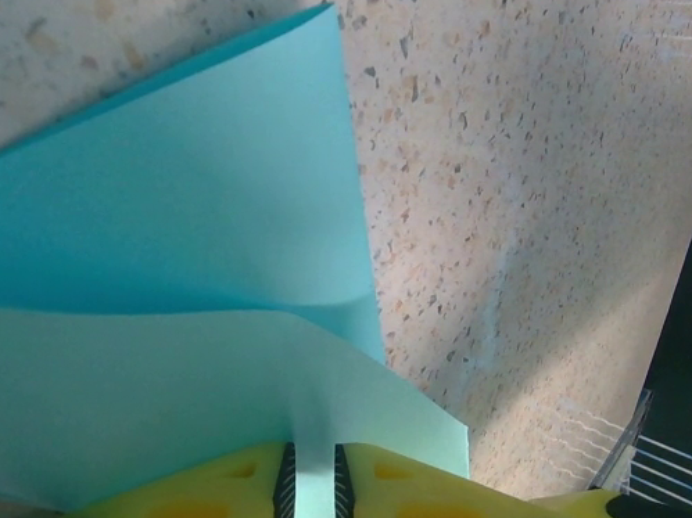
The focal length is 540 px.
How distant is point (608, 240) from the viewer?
10.29 inches

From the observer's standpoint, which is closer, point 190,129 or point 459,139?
point 190,129

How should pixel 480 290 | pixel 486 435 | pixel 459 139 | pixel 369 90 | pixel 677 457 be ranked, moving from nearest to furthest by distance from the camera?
1. pixel 369 90
2. pixel 459 139
3. pixel 480 290
4. pixel 486 435
5. pixel 677 457

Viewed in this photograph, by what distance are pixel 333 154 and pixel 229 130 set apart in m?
0.022

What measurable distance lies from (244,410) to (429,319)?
64mm

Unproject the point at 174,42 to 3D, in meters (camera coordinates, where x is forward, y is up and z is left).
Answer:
(0.062, 0.025, 0.020)

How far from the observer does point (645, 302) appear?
41.6 centimetres

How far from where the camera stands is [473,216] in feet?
0.454

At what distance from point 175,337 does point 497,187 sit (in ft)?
0.332

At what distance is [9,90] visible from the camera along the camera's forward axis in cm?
4.9

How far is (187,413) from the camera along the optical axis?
75 millimetres

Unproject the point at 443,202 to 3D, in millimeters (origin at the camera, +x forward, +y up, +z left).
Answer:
(124, 13, -22)

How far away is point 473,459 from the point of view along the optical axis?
196mm

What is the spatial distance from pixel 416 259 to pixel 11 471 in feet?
0.284

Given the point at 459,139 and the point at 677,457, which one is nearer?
the point at 459,139

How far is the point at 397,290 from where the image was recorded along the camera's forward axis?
0.118m

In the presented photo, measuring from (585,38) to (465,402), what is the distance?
0.116 meters

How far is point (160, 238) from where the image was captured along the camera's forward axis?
6.5 centimetres

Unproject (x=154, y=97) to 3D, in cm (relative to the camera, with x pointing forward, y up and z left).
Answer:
(6.0, 1.8, 2.2)

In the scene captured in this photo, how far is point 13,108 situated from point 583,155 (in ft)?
0.614

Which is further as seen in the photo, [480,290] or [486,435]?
[486,435]

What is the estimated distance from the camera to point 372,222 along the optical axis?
0.341 feet

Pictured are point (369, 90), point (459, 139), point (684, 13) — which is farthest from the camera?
point (684, 13)
